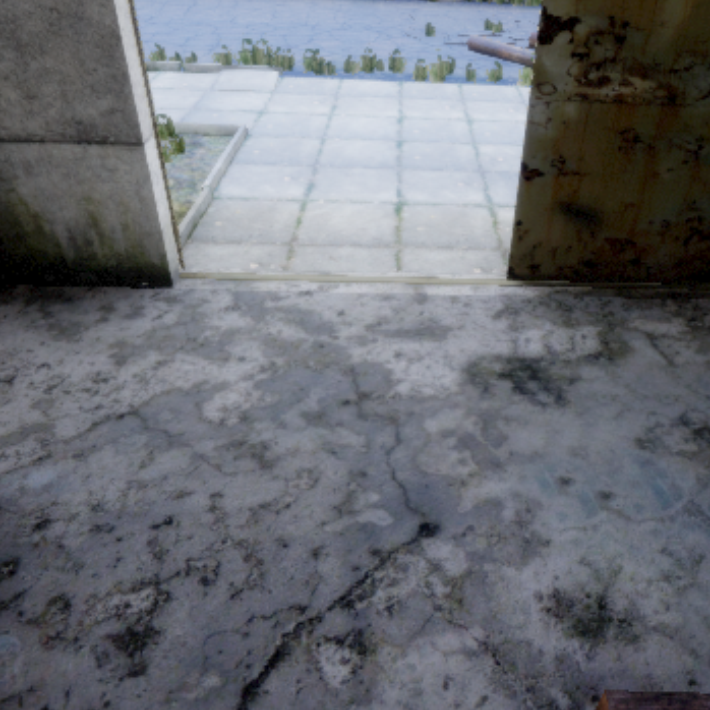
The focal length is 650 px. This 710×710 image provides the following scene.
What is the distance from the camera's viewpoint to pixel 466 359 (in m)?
4.62

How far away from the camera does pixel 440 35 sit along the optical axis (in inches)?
546

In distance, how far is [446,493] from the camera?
3666mm

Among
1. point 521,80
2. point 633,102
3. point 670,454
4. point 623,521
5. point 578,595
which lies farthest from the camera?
point 521,80

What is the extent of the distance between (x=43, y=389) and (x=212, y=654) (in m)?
2.28

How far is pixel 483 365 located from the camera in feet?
15.0

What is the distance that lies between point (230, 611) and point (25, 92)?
143 inches

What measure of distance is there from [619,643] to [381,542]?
4.05ft

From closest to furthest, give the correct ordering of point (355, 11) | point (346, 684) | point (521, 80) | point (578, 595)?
point (346, 684) → point (578, 595) → point (521, 80) → point (355, 11)

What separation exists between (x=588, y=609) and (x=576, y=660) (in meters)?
0.27

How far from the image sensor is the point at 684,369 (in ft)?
14.6

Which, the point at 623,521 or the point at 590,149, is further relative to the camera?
the point at 590,149

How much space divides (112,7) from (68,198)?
1.45 m

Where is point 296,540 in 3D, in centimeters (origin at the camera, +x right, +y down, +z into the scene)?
(-28, 94, 348)

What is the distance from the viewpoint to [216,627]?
313 cm

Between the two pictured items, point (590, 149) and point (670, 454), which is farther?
point (590, 149)

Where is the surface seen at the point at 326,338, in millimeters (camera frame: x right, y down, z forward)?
(-185, -132, 4863)

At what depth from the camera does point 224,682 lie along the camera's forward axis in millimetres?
2928

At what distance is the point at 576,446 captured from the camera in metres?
3.90

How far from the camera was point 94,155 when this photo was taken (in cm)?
481

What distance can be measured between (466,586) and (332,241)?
3889mm

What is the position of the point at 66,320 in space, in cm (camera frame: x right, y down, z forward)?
(-210, -28, 513)

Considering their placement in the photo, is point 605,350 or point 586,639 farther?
point 605,350
